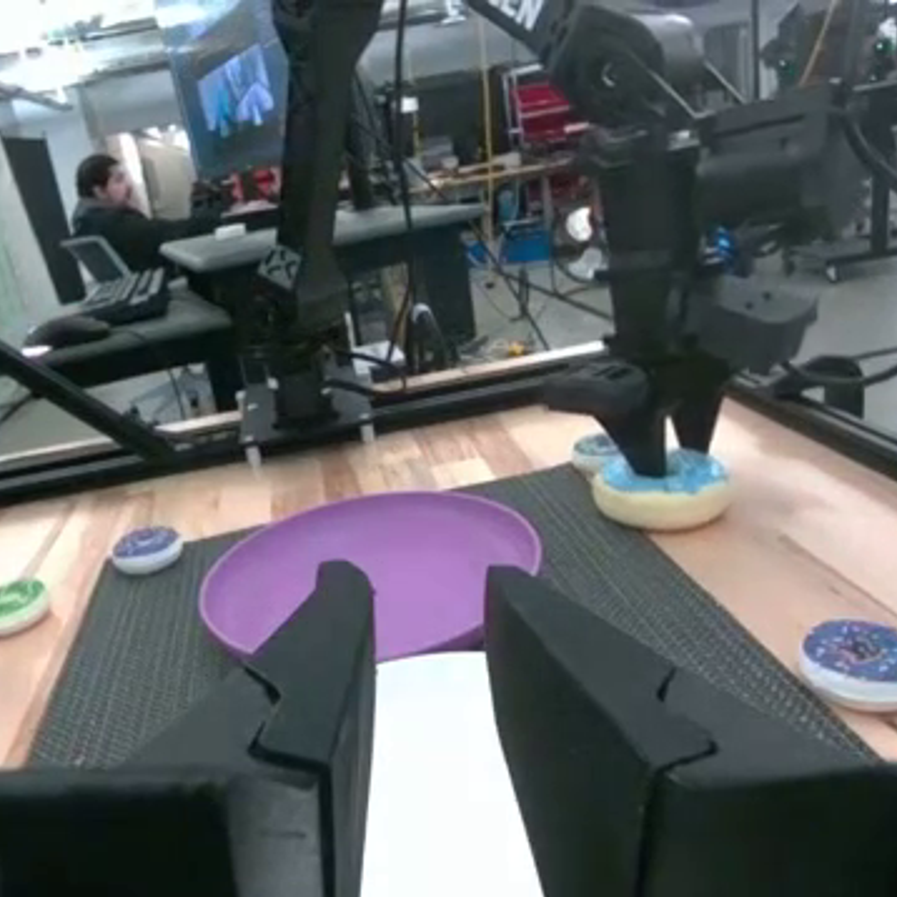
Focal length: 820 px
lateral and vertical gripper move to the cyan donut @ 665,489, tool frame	right: 18.1 cm and down: 13.5 cm
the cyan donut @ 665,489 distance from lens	50.0 cm
